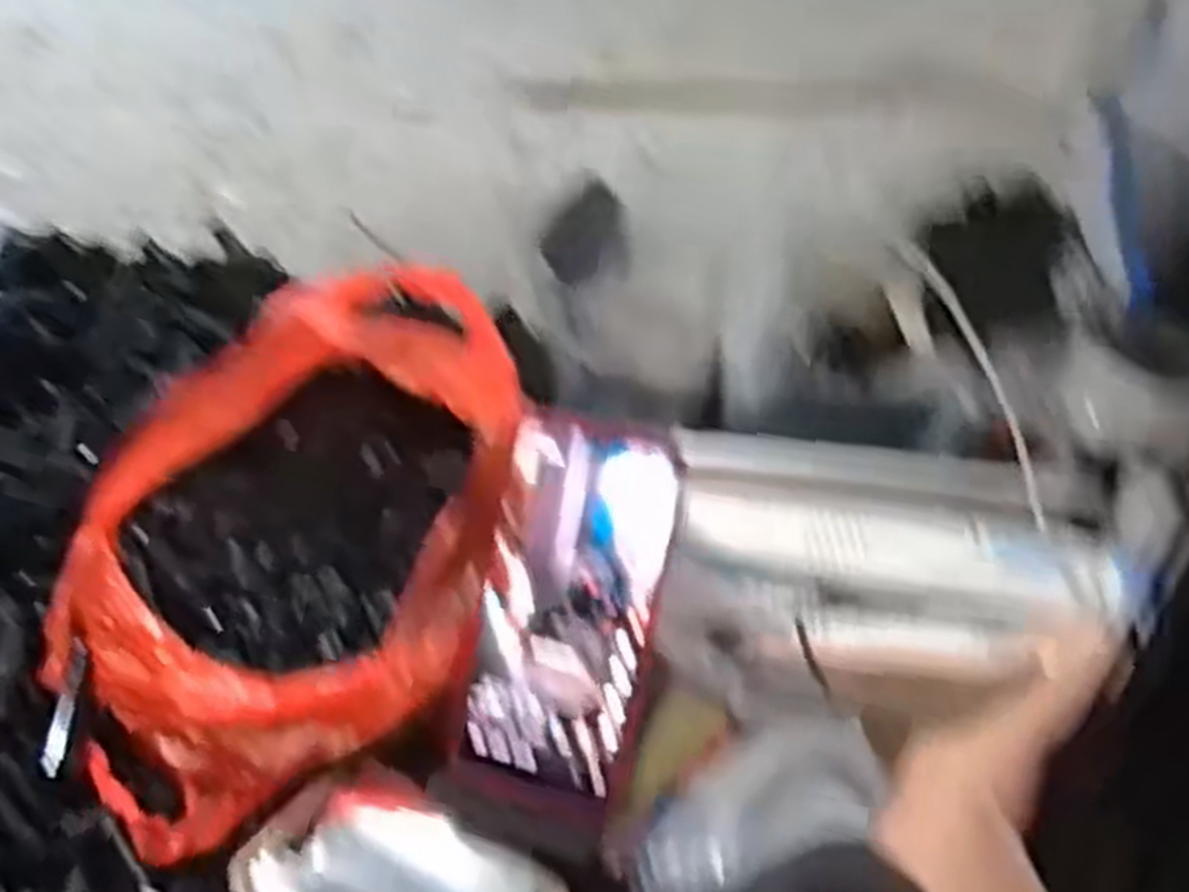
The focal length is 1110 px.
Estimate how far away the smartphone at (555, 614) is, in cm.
48.9
